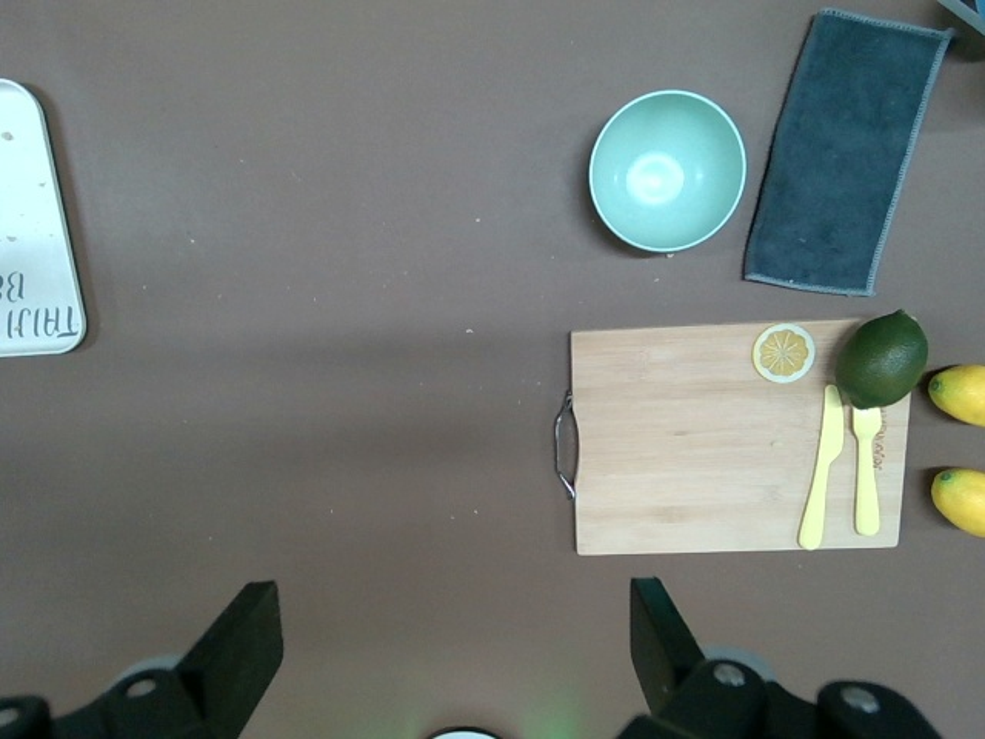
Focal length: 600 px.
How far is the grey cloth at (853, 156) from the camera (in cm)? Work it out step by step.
Actual size ~ 12.4 cm
Edge pixels: (776, 133), (904, 172)
Apparent size = sqrt((904 - 776)**2 + (172 - 133)**2) = 134 px
Distance = focal length * actual size / apparent size = 600 * 12.4 / 134 = 55.5 cm
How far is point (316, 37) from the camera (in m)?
0.549
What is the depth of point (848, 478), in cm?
59.8
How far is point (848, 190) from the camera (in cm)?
54.9
